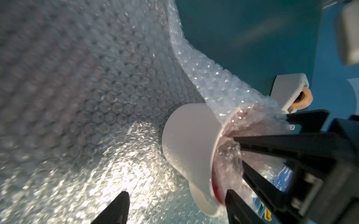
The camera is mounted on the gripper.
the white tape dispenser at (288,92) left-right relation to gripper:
right
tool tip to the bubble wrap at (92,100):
99 millimetres
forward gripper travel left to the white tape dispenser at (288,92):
187 millimetres
